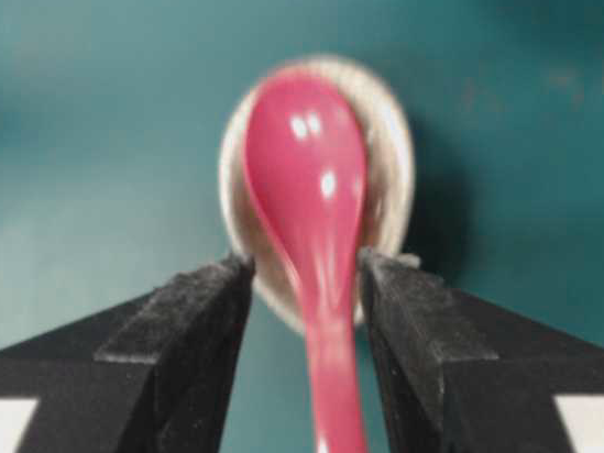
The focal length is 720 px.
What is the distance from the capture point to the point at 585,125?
0.237 m

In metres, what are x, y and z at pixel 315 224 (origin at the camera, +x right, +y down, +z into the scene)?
(0.004, 0.000, 0.217)

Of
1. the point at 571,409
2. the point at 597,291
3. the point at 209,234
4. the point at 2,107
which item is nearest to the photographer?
the point at 571,409

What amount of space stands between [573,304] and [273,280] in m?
0.094

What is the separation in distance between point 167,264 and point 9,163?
0.086 m

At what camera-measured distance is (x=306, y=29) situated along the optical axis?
10.88 inches

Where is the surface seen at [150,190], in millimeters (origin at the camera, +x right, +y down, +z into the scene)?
(-58, -14, 274)

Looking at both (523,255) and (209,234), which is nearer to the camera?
(523,255)

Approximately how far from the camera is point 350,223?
0.695ft

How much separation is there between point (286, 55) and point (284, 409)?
132mm

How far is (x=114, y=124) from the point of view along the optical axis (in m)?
0.287

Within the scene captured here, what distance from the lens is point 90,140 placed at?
0.287 metres

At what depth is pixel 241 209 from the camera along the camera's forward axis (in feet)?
0.770

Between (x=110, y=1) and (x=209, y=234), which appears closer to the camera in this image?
(x=209, y=234)

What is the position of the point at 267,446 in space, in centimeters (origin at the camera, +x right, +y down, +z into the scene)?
(-1.1, 7.2, 23.3)

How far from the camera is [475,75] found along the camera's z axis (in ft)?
0.828

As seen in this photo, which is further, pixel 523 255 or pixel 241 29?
pixel 241 29

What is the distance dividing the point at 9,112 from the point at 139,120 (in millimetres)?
61

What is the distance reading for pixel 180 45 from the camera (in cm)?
29.0

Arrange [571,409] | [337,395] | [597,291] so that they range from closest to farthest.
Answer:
[571,409] → [337,395] → [597,291]

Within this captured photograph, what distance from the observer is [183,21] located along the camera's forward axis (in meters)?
0.293

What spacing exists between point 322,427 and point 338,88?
0.109 metres
